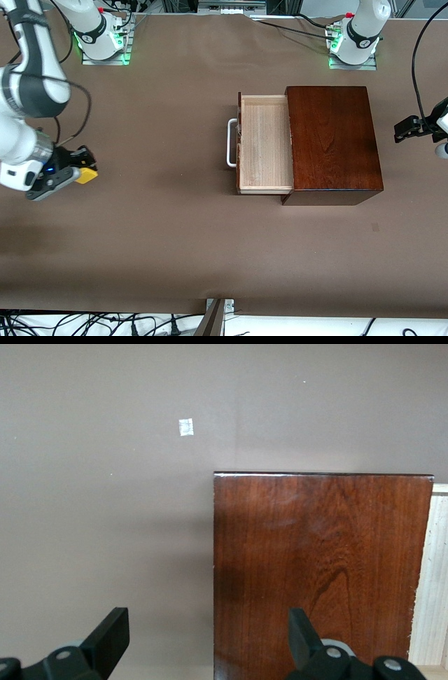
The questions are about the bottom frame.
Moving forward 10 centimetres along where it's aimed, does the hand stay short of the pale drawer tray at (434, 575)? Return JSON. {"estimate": true}
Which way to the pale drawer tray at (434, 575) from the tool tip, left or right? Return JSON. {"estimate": "right"}
